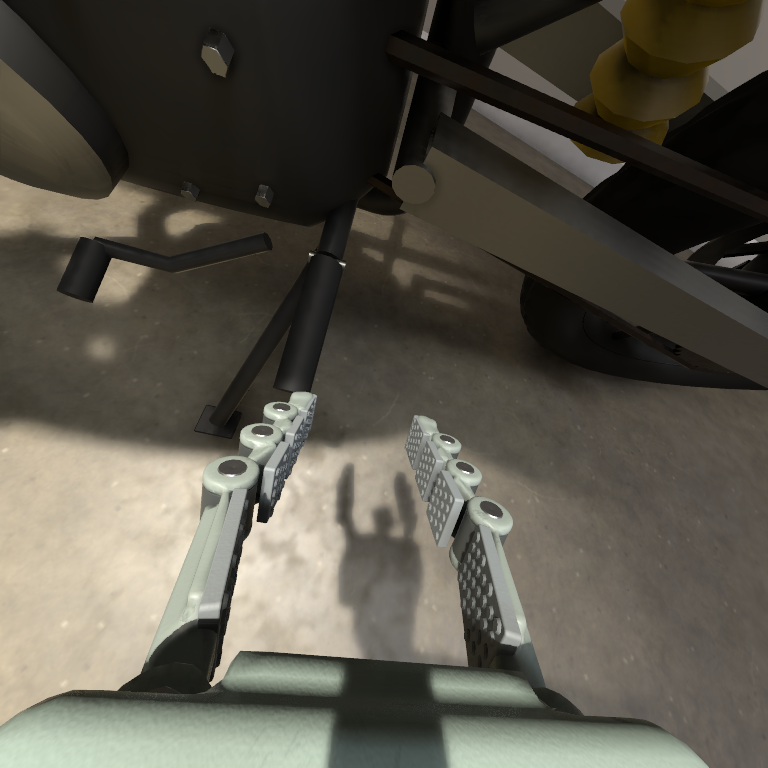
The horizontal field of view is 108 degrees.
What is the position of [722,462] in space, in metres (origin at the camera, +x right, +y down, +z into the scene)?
(0.707, 0.164, 0.583)

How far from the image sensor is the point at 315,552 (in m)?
0.357

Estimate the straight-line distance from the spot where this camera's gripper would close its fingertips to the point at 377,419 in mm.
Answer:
306

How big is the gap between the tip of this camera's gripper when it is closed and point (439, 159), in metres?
0.162

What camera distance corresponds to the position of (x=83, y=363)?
389 mm

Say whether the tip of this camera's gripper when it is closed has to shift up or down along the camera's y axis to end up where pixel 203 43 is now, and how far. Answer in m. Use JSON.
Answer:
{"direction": "up", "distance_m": 0.171}

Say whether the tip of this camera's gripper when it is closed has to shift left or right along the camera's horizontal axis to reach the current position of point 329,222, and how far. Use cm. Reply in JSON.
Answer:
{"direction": "left", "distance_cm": 3.3}

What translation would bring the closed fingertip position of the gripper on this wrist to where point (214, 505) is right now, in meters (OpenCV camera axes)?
(-0.035, 0.006, -0.070)

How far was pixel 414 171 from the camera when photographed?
0.167 meters

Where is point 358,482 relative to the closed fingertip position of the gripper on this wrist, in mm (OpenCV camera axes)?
(-26, 115, 257)

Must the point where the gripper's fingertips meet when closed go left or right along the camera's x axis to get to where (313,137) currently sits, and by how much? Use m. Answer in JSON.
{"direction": "left", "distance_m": 0.030}

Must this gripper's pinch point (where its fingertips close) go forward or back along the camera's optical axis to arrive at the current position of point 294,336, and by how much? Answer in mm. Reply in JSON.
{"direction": "forward", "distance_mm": 63}

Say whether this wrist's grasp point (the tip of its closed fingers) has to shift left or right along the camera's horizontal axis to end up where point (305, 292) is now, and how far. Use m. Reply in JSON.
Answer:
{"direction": "left", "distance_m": 0.050}

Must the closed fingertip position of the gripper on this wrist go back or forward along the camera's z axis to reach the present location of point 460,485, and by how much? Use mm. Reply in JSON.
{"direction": "back", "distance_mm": 40}

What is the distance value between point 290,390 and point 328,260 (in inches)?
4.19

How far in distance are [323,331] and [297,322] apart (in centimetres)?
2.0

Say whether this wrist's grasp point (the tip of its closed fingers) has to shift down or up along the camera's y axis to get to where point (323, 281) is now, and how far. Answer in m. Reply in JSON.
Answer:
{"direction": "up", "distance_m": 0.107}

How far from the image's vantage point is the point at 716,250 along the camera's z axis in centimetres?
35.5

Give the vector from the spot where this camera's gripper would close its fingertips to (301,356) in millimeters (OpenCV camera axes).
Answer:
(-50, -48, 61)

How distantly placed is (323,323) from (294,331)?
0.91 inches
